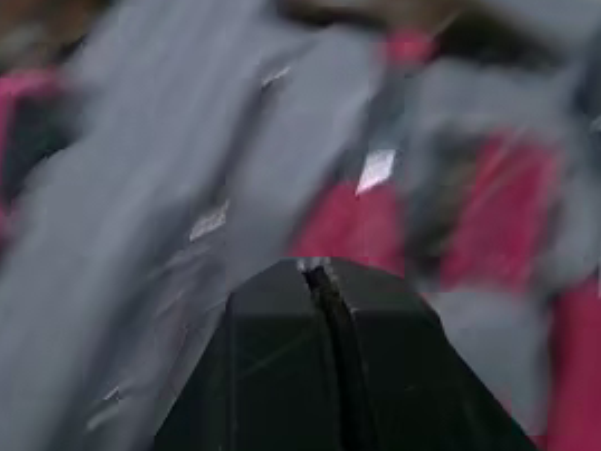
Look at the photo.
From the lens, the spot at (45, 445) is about 146 mm away.
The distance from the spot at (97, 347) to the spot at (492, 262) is 80 mm.
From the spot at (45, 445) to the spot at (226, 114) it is 87 mm.
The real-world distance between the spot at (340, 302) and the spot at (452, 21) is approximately 168 mm.
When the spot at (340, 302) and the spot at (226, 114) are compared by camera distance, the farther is the spot at (226, 114).
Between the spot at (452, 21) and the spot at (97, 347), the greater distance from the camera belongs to the spot at (452, 21).
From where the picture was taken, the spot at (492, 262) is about 182 mm away.
